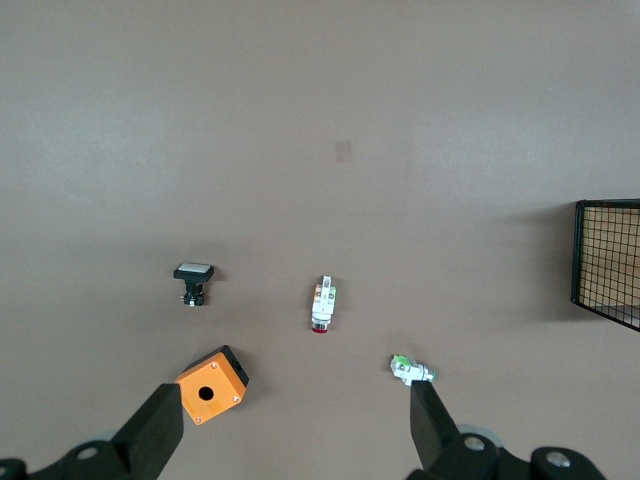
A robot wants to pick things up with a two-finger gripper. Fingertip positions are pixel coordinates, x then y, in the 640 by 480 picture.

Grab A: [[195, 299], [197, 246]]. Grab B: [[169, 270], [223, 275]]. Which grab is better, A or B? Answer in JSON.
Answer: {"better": "B", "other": "slips"}

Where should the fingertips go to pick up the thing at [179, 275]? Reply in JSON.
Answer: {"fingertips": [[168, 279], [225, 277]]}

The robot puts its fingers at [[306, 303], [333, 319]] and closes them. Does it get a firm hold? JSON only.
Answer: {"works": true}

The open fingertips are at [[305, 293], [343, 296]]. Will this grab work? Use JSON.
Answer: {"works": true}

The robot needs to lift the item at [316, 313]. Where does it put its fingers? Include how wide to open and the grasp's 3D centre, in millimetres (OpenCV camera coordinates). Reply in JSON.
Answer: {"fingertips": [[307, 300], [339, 304]], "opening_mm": 49, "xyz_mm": [1, 87, 583]}

